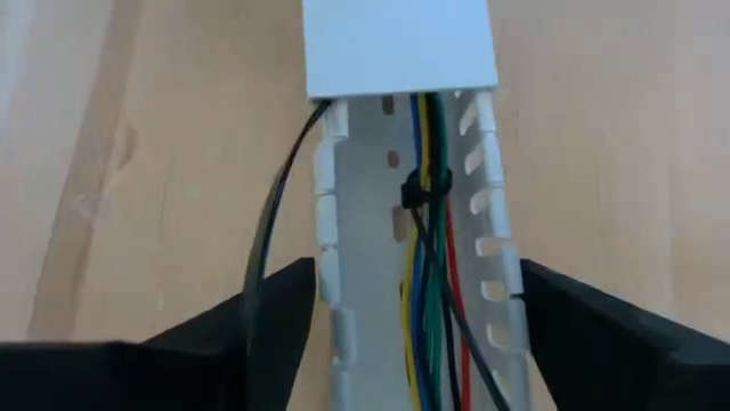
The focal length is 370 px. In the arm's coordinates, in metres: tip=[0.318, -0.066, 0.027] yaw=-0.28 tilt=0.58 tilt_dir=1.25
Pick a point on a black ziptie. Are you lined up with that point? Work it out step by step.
Black ziptie: at (422, 194)
Where the gripper would land: (391, 279)
Gap right in the picture: about 0.007 m
Gap up in the picture: about 0.026 m
Picture right, in the arm's axes = (cos(yaw), sin(yaw)) = (cos(-0.28), sin(-0.28)) = (0.961, -0.276)
Picture up, in the arm's axes = (-sin(yaw), cos(yaw)) = (0.276, 0.961)
Move = gap right * picture right + gap up * picture up = 0.007 * (0.961, -0.276) + 0.026 * (0.276, 0.961) = (0.014, 0.023) m
New position = tip + move = (0.318, -0.066) + (0.014, 0.023) = (0.332, -0.043) m
Distance to move = sqrt(0.014^2 + 0.023^2) = 0.027 m
Lined up (within 0.02 m)? 0.027 >= 0.02, so no
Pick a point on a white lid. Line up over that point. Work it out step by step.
White lid: at (398, 46)
Where the gripper would land: (391, 279)
Gap right in the picture: about -0.003 m
Gap up in the picture: about 0.058 m
Picture right, in the arm's axes = (cos(yaw), sin(yaw)) = (cos(-0.28), sin(-0.28)) = (0.961, -0.276)
Picture up, in the arm's axes = (-sin(yaw), cos(yaw)) = (0.276, 0.961)
Move = gap right * picture right + gap up * picture up = -0.003 * (0.961, -0.276) + 0.058 * (0.276, 0.961) = (0.013, 0.057) m
New position = tip + move = (0.318, -0.066) + (0.013, 0.057) = (0.331, -0.009) m
Distance to move = sqrt(0.013^2 + 0.057^2) = 0.058 m
Already lined up (within 0.02 m)? 0.058 >= 0.02, so no
